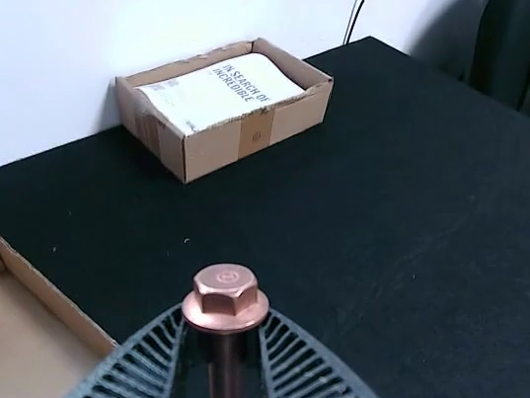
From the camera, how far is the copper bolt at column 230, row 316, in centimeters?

10.2 cm.

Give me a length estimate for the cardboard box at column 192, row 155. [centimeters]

20.2 cm.

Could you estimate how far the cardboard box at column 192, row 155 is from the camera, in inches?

14.5 in.

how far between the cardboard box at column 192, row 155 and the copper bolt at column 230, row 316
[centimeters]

28.2 cm.

